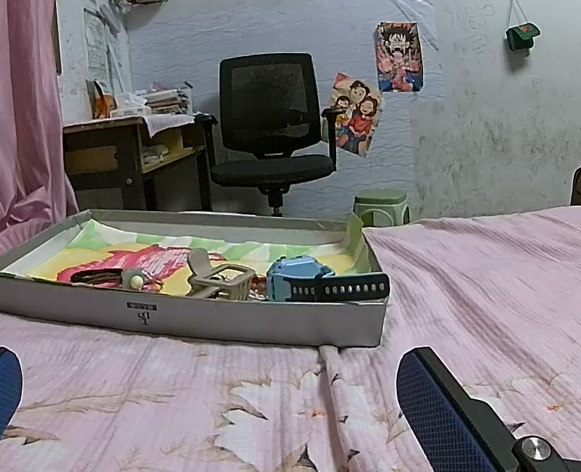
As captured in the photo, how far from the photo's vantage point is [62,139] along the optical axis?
41.51 inches

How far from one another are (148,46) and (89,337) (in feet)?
7.142

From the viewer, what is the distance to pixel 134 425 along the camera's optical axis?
0.678ft

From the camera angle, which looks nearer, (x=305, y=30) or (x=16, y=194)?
(x=16, y=194)

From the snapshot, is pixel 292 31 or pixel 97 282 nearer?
pixel 97 282

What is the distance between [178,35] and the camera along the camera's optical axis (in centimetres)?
210.1

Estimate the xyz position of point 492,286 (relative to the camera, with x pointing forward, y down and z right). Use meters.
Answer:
(0.413, 0.050, 0.203)

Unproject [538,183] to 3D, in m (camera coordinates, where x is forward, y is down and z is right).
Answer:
(2.310, -0.285, 1.460)

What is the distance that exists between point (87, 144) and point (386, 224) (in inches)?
54.90

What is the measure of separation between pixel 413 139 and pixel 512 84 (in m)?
0.693

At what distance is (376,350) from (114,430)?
0.186m

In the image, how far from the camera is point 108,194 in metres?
1.247

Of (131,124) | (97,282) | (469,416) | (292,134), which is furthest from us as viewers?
(292,134)

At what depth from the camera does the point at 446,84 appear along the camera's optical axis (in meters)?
2.188

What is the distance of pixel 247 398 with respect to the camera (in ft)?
0.823

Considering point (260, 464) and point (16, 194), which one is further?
point (16, 194)

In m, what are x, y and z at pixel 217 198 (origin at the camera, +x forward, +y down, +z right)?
(2.334, -0.197, -0.384)

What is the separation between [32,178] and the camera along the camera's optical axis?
985mm

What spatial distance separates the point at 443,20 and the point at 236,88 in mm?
1186

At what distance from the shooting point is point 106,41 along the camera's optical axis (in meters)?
1.807

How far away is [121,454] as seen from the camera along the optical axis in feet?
0.599

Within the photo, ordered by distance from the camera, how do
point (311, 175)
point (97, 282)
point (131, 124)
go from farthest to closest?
point (311, 175)
point (131, 124)
point (97, 282)

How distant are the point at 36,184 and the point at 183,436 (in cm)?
101.2
